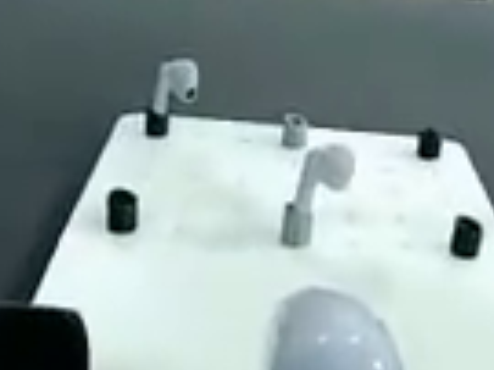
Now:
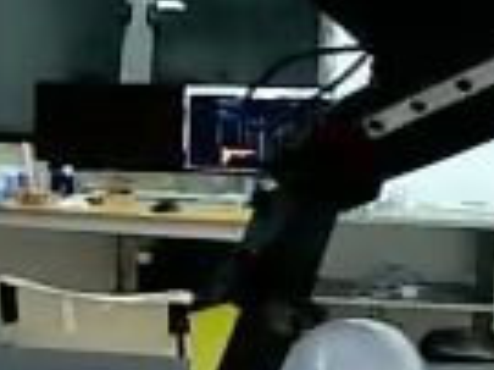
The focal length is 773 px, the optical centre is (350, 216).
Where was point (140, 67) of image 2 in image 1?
out of view
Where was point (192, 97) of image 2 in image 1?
out of view
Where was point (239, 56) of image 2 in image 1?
out of view
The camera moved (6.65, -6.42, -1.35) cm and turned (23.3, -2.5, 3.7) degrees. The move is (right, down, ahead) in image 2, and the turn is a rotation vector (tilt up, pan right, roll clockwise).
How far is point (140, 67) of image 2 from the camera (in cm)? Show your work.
Same point in image 1: out of view, so can't triangulate
Estimated depth ≈ 294.3 cm
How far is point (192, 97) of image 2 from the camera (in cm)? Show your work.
Same point in image 1: out of view, so can't triangulate
Estimated depth ≈ 266.9 cm
